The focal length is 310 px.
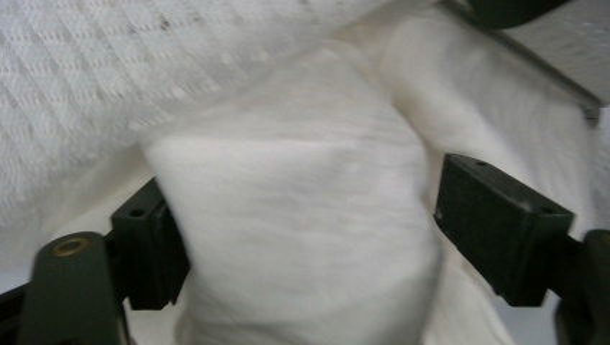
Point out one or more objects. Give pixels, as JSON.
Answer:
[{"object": "plain cloth", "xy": [302, 216]}]

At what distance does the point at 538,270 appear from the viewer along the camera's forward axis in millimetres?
74
